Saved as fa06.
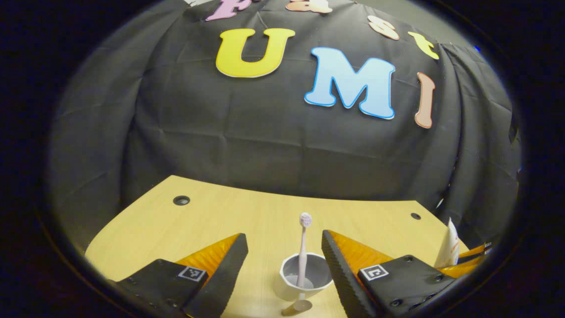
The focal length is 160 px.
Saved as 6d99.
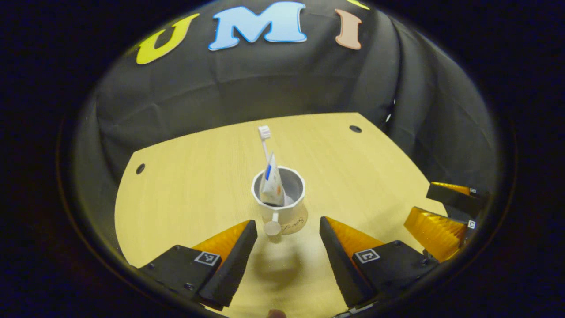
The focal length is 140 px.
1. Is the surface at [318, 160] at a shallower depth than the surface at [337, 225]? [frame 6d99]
No
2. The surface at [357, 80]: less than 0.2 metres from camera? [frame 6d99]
No
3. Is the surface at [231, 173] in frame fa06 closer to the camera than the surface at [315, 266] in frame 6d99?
No
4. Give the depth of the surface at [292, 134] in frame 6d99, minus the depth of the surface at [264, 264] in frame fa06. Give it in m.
0.178
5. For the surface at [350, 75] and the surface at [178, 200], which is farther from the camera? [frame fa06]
surface at [350, 75]
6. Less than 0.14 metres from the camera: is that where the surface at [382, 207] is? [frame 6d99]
No
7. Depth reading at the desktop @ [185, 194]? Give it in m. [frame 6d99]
0.270
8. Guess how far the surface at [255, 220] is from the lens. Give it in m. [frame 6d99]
0.242
